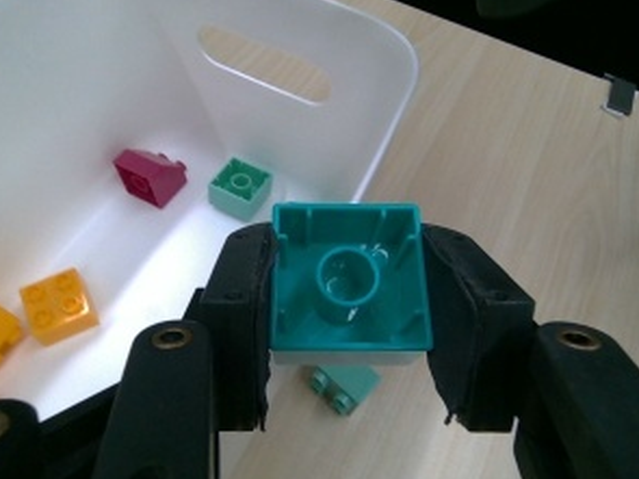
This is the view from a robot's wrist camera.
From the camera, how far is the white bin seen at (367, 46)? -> 8.7 inches
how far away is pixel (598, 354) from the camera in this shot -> 2.5 inches
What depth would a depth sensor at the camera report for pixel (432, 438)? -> 10.4 inches
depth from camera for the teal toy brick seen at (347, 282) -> 3.6 inches
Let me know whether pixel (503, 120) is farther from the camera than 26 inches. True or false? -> false
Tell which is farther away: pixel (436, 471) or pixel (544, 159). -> pixel (544, 159)
